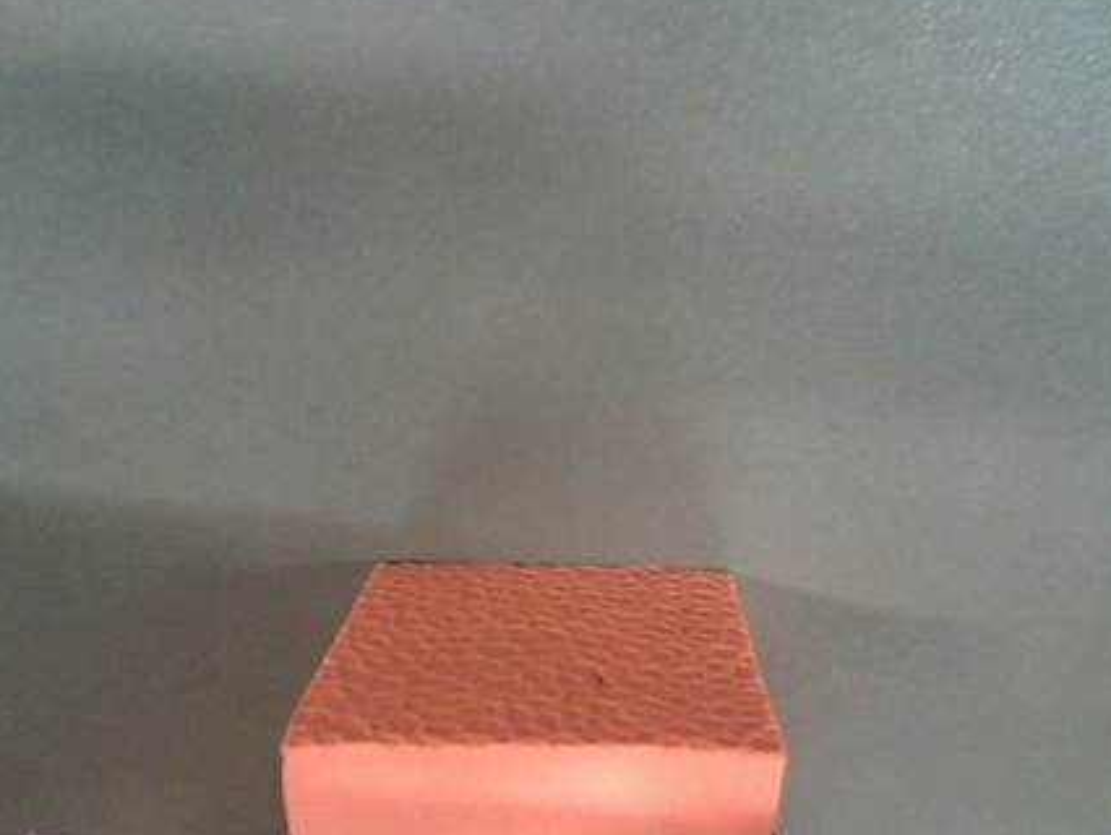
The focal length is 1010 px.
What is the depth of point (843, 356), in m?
0.159
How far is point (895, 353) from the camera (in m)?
0.159
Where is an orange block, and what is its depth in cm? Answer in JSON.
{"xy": [535, 758], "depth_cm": 12.1}
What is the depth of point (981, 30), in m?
0.143
